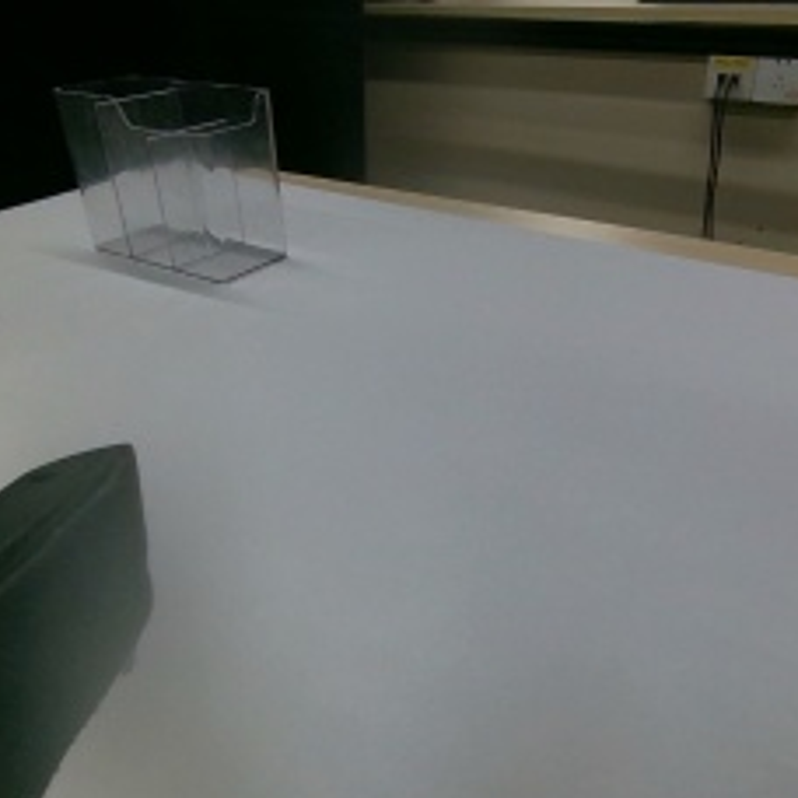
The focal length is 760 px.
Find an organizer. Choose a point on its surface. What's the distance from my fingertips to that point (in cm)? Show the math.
Where the fingertips would meet: at (506, 463), depth ≈ 11.2 cm
Organizer: at (180, 180), depth ≈ 42.5 cm
Ahead = object depth - fingertip depth = 42.5 - 11.2 = 31.3 cm
Right of the fingertips ≈ -15.8 cm
Down from the fingertips ≈ -14.0 cm
Straight-line distance = √(ahead² + right² + down²) = √(31.3² + (-15.8)² + (-14.0)²) = 37.8 cm
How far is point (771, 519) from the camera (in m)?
0.255
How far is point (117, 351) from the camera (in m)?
0.377
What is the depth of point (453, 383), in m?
0.342
